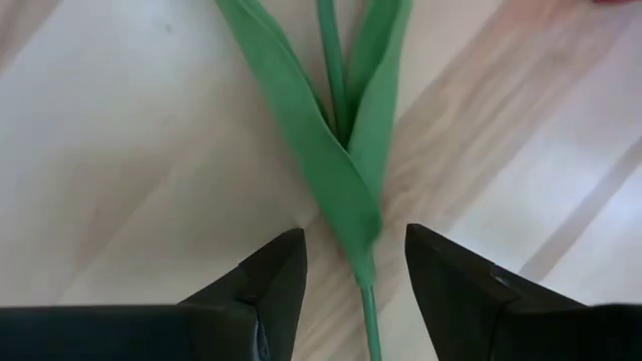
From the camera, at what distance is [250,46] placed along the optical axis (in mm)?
90

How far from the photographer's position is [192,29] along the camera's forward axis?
87 mm

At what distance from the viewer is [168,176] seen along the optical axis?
0.096m

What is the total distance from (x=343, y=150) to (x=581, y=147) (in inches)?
4.36

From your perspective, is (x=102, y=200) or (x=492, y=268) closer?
(x=492, y=268)

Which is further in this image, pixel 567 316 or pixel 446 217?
pixel 446 217

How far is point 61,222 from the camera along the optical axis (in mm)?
94

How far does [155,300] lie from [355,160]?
80mm

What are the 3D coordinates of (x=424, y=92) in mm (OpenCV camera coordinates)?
(34, -31, 109)

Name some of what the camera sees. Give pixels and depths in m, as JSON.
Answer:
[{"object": "leaves", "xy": [341, 171], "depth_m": 0.103}, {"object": "stalk", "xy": [366, 300], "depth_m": 0.122}]

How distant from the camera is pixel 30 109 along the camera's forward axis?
0.086 m

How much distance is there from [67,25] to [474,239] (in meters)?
0.154

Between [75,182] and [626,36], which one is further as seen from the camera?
[626,36]

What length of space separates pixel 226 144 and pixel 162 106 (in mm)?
20

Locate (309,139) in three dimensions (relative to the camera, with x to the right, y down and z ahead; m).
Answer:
(-0.005, -0.013, 0.099)

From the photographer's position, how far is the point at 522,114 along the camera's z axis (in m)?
0.125

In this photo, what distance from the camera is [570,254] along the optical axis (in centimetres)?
15.5

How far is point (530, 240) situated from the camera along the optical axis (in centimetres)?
14.4
